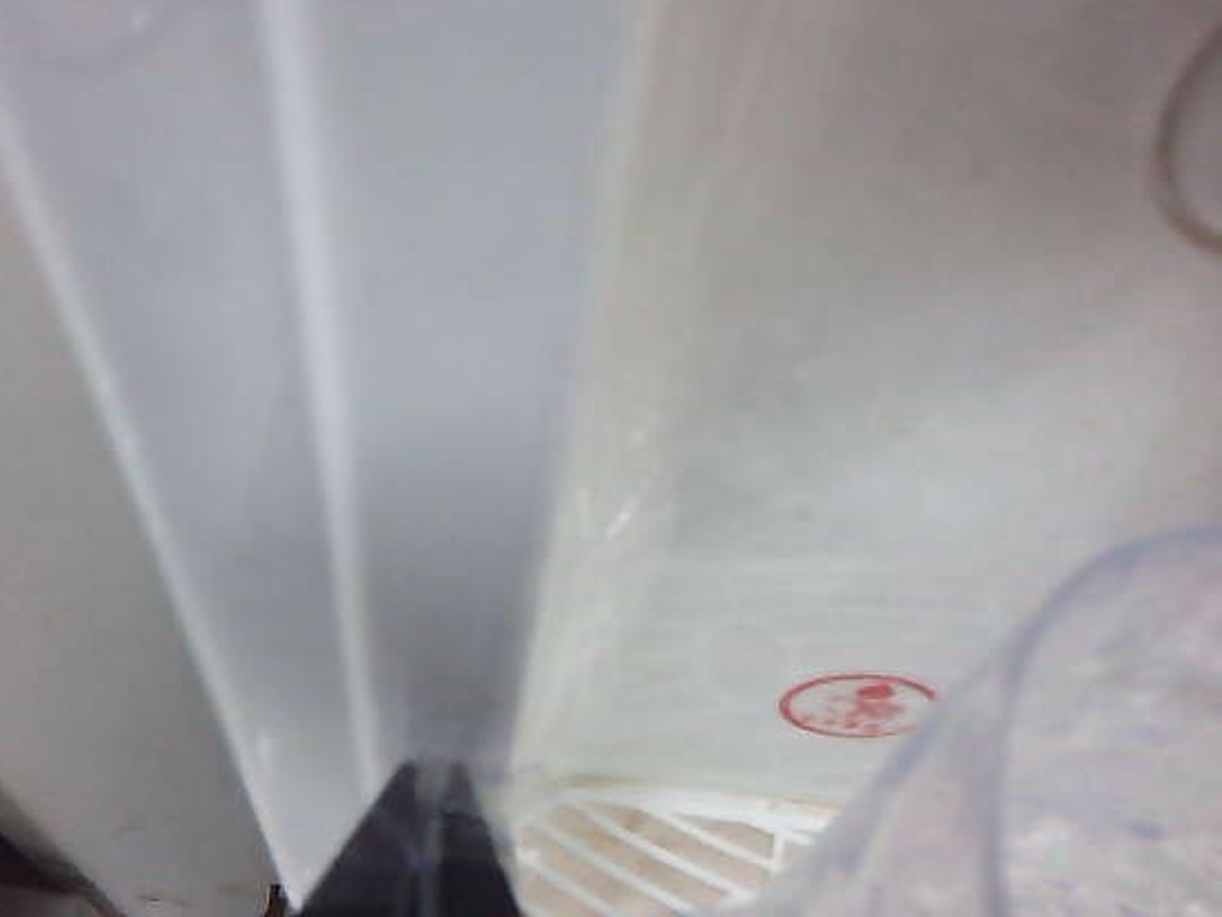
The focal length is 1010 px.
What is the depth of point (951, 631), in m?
0.154
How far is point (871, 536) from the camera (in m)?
0.136
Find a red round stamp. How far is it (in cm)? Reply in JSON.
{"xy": [841, 705], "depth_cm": 17.3}
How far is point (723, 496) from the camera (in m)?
0.137
